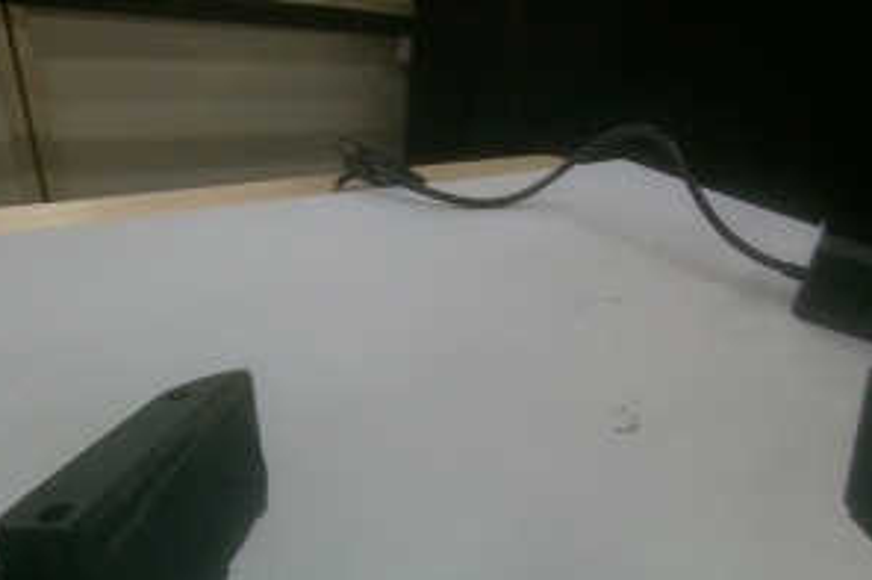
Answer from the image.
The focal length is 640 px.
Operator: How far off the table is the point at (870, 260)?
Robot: Approximately 0.050 m.
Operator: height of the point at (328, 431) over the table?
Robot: Approximately 0.000 m.
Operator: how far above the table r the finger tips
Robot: Approximately 0.097 m.
